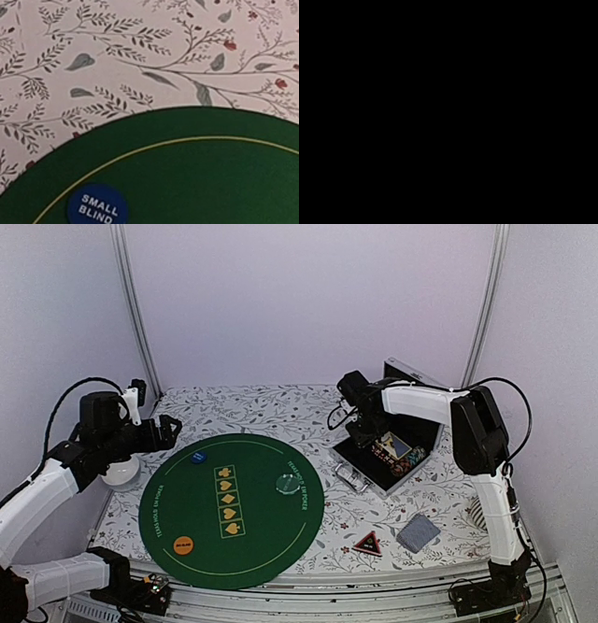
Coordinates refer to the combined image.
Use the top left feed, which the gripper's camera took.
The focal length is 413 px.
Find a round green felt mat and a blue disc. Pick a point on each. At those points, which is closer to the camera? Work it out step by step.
Round green felt mat: at (293, 214), depth ≈ 35.5 cm
Blue disc: at (97, 211), depth ≈ 31.7 cm
Comparison: 31.7 < 35.5
Closer: blue disc
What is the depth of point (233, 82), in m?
0.439
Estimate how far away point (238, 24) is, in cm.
50.1
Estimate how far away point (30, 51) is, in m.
0.407
